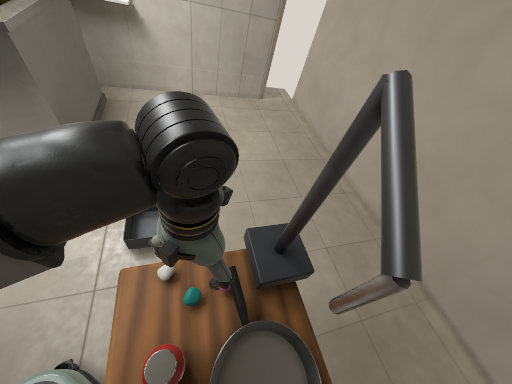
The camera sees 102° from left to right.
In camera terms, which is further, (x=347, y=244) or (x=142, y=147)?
(x=347, y=244)

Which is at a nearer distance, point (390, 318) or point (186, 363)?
point (186, 363)

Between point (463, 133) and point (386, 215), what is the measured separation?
5.462ft

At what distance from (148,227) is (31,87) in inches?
40.20

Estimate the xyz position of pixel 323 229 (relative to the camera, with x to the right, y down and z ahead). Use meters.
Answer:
(0.559, 0.311, 1.711)

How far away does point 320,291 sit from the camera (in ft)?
4.513

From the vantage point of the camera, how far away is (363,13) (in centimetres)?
189.2

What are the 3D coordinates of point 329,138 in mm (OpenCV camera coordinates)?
(869, -632, 2441)

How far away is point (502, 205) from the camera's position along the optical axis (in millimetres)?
1141

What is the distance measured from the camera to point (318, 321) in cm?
125.6

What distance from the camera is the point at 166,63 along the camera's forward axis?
2341 millimetres

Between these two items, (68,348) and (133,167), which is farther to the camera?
(68,348)

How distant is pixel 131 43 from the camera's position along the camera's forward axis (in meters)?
2.128

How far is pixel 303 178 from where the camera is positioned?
206.6 cm

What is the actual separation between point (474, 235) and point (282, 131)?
6.294ft

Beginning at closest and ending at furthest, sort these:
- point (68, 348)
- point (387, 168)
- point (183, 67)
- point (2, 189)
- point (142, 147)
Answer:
1. point (2, 189)
2. point (142, 147)
3. point (387, 168)
4. point (68, 348)
5. point (183, 67)

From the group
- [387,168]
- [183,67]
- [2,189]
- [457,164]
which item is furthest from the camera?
[183,67]

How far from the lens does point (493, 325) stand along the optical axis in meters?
1.209

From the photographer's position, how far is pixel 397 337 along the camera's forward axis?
129.3cm

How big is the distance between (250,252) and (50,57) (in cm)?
181.9

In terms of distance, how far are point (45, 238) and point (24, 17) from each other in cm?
174.1

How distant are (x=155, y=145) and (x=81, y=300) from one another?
4.642ft

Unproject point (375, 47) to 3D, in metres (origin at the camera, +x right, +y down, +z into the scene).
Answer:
(1.042, -1.260, 1.801)
